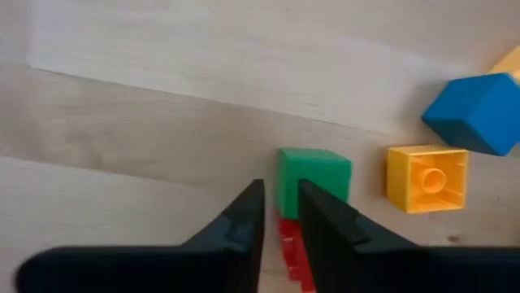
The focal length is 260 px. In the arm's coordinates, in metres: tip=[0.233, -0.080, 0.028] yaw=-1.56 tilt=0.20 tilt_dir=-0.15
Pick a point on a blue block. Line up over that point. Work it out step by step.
Blue block: pixel (472, 115)
Where the gripper would land: (286, 191)
Error right in the picture: about 0.091 m
Error up in the picture: about 0.031 m
Picture right, in the arm's axes = (cos(yaw), sin(yaw)) = (cos(-1.56), sin(-1.56)) = (0.011, -1.000)
Picture up, in the arm's axes = (-sin(yaw), cos(yaw)) = (1.000, 0.011)
Move = error right * picture right + error up * picture up = 0.091 * (0.011, -1.000) + 0.031 * (1.000, 0.011) = (0.032, -0.091) m
Target = tip + move = (0.233, -0.080) + (0.032, -0.091) = (0.265, -0.171) m
Distance to move = sqrt(0.032^2 + (-0.091)^2) = 0.096 m
Lined up to begin with (within 0.02 m)? 0.096 >= 0.02, so no
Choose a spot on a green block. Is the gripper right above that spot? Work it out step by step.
Green block: pixel (317, 165)
Where the gripper would land: (286, 191)
Error right in the picture: about 0.013 m
Error up in the picture: about 0.011 m
Picture right, in the arm's axes = (cos(yaw), sin(yaw)) = (cos(-1.56), sin(-1.56)) = (0.011, -1.000)
Picture up, in the arm's axes = (-sin(yaw), cos(yaw)) = (1.000, 0.011)
Move = error right * picture right + error up * picture up = 0.013 * (0.011, -1.000) + 0.011 * (1.000, 0.011) = (0.011, -0.013) m
Target = tip + move = (0.233, -0.080) + (0.011, -0.013) = (0.244, -0.093) m
Distance to move = sqrt(0.011^2 + (-0.013)^2) = 0.017 m
Lined up (within 0.02 m)? 0.017 < 0.02, so yes
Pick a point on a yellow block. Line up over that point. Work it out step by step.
Yellow block: pixel (426, 168)
Where the gripper would land: (286, 191)
Error right in the picture: about 0.077 m
Error up in the picture: about 0.003 m
Picture right, in the arm's axes = (cos(yaw), sin(yaw)) = (cos(-1.56), sin(-1.56)) = (0.011, -1.000)
Picture up, in the arm's axes = (-sin(yaw), cos(yaw)) = (1.000, 0.011)
Move = error right * picture right + error up * picture up = 0.077 * (0.011, -1.000) + 0.003 * (1.000, 0.011) = (0.004, -0.077) m
Target = tip + move = (0.233, -0.080) + (0.004, -0.077) = (0.237, -0.157) m
Distance to move = sqrt(0.004^2 + (-0.077)^2) = 0.077 m
Lined up to begin with (within 0.02 m)? 0.077 >= 0.02, so no
